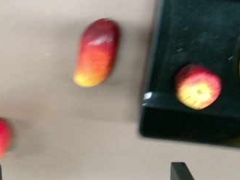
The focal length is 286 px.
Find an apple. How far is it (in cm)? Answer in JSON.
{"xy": [197, 86], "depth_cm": 45.6}
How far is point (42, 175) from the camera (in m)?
0.588
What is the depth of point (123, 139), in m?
0.560
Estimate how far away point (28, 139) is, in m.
0.562
